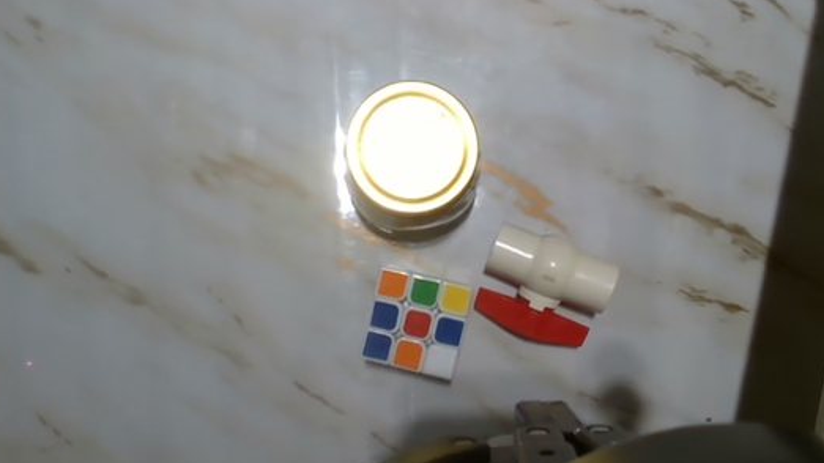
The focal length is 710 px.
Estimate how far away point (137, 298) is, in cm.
45.6
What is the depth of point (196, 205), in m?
0.458
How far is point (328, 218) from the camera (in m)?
0.459
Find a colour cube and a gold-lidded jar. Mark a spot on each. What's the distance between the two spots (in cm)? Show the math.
Colour cube: pixel (419, 307), depth: about 40.5 cm
Gold-lidded jar: pixel (413, 150), depth: about 37.5 cm
Offset in the image plane: about 8.5 cm
Depth offset = 40.5 - 37.5 = 3.0 cm
Straight-line distance = sqrt(offset in the image plane^2 + depth offset^2) = sqrt(8.5^2 + 3.0^2) = 9.0 cm
